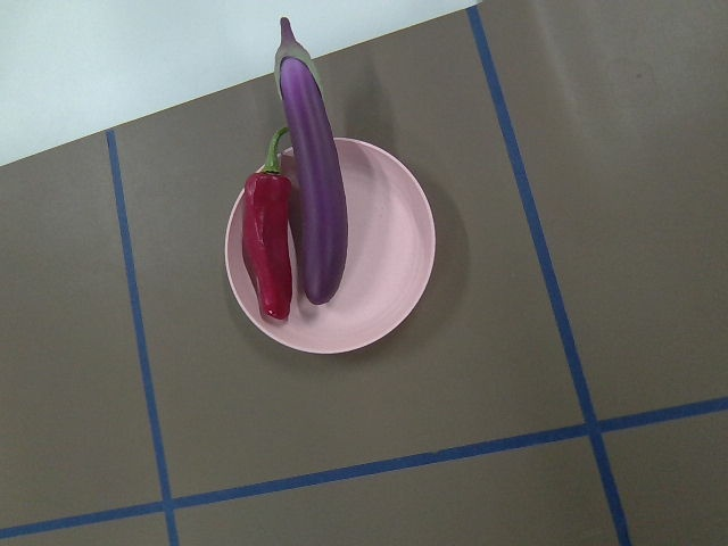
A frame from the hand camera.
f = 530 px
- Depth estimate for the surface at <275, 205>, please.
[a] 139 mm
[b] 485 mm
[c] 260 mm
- [b]
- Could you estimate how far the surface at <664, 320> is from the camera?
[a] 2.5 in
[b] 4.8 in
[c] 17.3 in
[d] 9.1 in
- [c]
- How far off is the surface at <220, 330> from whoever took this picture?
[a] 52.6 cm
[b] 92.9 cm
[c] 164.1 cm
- [a]
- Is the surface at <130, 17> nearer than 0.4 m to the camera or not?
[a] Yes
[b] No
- [b]
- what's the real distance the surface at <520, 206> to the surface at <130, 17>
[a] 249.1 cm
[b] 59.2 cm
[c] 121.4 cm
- [b]
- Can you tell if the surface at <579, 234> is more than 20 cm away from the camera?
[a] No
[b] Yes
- [b]
